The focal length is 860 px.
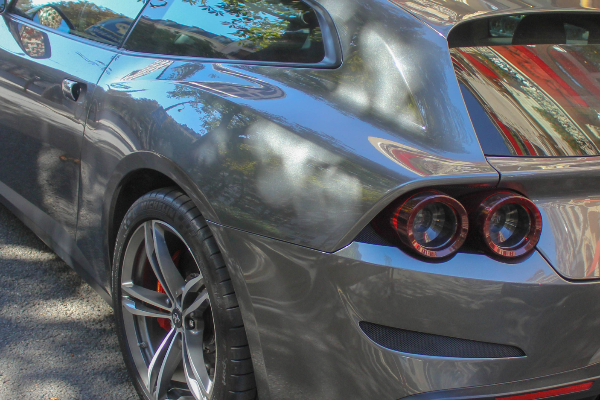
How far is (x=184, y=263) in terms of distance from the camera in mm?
2738

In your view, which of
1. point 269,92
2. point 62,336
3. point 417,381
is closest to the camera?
point 417,381

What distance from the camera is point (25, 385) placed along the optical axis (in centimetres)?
305

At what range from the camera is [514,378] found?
209cm

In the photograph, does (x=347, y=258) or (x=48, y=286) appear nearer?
(x=347, y=258)

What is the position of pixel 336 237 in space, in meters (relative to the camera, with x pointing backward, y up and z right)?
(-2.12, -0.09, 0.09)

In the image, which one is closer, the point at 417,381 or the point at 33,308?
the point at 417,381

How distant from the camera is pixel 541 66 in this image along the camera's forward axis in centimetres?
239

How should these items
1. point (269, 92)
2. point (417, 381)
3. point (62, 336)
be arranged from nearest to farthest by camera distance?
point (417, 381)
point (269, 92)
point (62, 336)

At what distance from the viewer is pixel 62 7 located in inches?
145

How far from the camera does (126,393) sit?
304cm

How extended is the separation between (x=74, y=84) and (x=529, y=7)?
1646 mm

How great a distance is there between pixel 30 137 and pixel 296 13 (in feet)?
4.69

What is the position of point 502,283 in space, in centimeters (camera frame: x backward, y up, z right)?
(-204, -20, 48)

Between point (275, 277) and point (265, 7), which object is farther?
point (265, 7)

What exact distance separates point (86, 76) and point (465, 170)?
1645 mm

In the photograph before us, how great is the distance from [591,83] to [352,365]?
106 centimetres

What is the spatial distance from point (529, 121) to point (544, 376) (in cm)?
65

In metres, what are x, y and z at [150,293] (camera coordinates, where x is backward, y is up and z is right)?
(-2.84, -0.30, -0.49)

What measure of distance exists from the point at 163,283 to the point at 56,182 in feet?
2.85

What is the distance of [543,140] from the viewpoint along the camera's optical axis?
217 cm

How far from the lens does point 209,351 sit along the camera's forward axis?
2671 mm

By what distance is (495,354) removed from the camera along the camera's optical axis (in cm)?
208
